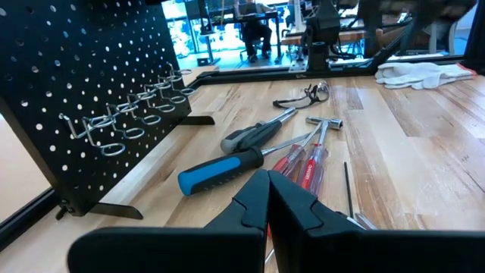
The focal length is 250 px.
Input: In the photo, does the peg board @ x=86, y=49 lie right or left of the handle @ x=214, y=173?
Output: left
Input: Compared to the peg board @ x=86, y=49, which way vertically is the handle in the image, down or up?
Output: down
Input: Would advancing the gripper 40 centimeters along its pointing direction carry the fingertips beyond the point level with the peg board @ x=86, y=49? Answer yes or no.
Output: Yes
